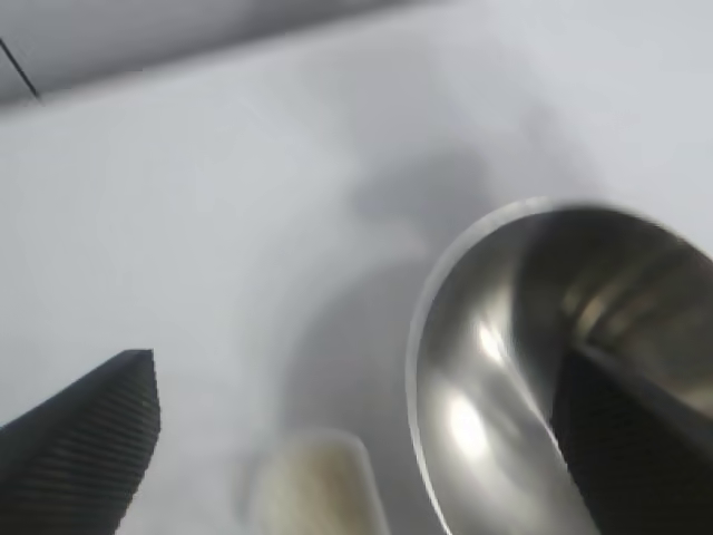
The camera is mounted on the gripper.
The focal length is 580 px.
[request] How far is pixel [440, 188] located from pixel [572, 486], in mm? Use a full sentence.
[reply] Pixel [572, 486] lies at a distance from pixel [440, 188] of about 237 mm.
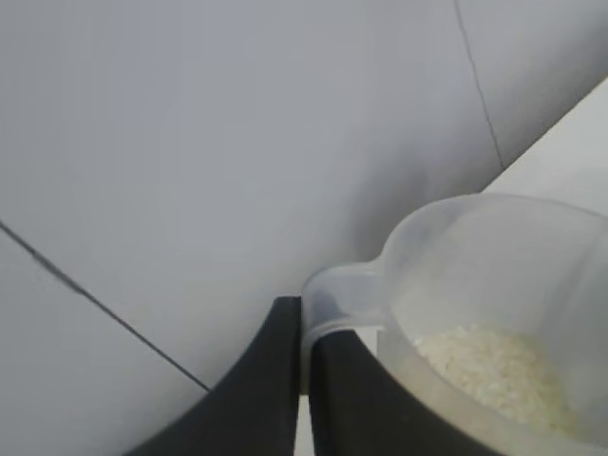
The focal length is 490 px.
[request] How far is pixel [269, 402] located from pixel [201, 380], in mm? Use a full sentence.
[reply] Pixel [201, 380] lies at a distance from pixel [269, 402] of about 394 mm.
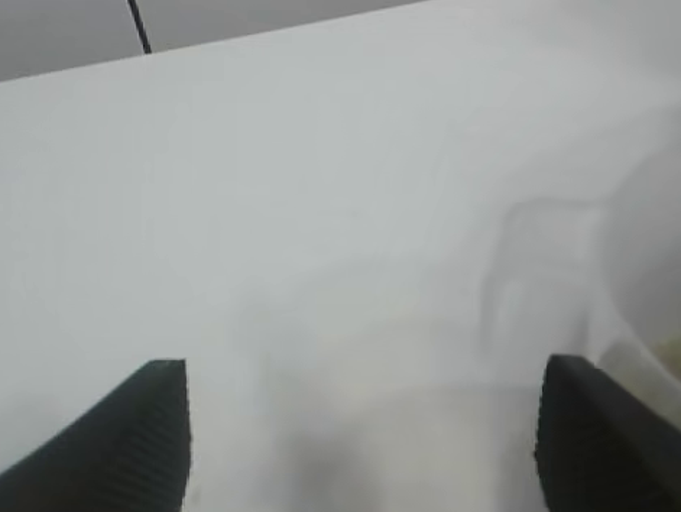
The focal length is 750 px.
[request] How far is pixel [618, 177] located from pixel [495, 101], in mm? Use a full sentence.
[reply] Pixel [495, 101] lies at a distance from pixel [618, 177] of about 62 mm.
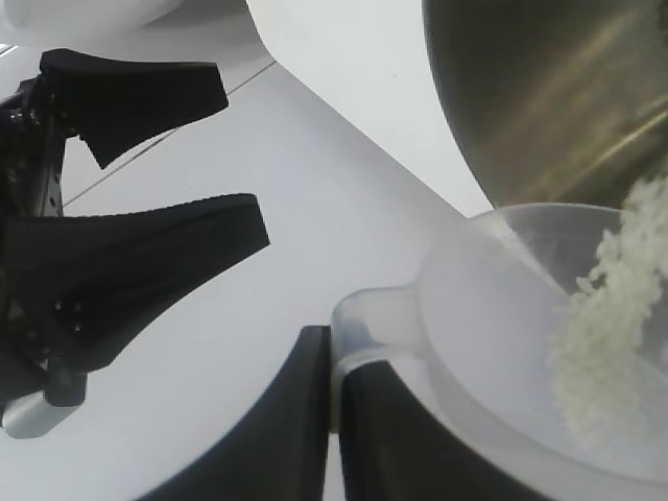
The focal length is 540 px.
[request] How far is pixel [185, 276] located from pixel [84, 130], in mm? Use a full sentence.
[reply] Pixel [84, 130] lies at a distance from pixel [185, 276] of about 108 mm.
